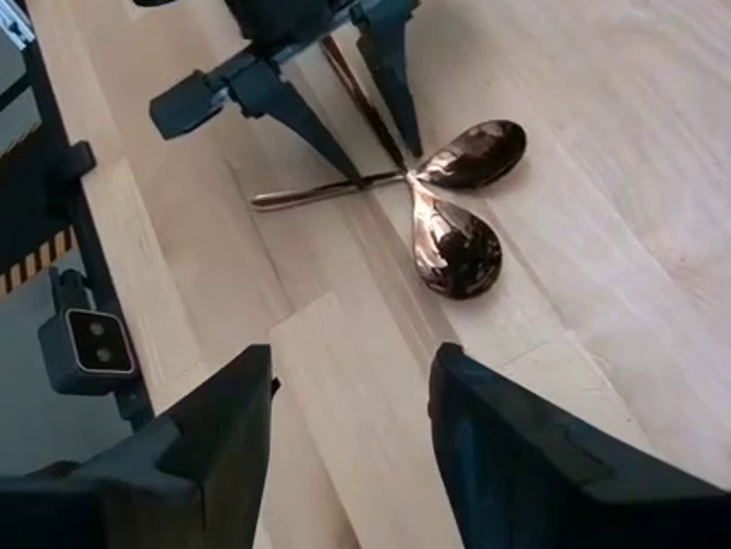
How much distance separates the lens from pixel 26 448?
145.6 cm

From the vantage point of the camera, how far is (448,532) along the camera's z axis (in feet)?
0.879

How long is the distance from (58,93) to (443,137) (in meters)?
0.330

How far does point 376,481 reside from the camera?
28.4 centimetres

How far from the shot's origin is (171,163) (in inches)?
14.72

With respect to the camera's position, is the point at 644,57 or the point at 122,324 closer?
the point at 644,57

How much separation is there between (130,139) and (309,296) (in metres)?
0.197

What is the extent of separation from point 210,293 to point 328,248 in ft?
0.272

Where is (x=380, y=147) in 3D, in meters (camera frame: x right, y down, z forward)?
(0.007, -0.074, 0.324)

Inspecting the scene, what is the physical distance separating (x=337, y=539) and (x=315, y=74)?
0.896 ft

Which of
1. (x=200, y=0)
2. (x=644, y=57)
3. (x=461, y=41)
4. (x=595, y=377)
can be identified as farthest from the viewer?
(x=200, y=0)

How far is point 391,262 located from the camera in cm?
30.7

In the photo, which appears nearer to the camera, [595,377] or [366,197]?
[595,377]

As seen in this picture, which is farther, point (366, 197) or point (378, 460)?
point (366, 197)

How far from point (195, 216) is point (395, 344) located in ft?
0.529

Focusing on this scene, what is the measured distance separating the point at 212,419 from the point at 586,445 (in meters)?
0.046

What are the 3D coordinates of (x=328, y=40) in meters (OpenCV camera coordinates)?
(-0.024, -0.151, 0.352)

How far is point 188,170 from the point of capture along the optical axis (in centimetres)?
36.8

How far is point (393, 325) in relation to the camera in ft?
0.981

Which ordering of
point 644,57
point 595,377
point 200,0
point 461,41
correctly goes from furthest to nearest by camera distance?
point 200,0
point 461,41
point 644,57
point 595,377

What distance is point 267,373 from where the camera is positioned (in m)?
0.092

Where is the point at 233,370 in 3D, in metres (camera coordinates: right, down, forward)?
(-0.022, 0.016, 0.088)

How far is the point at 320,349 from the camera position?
30.9 centimetres
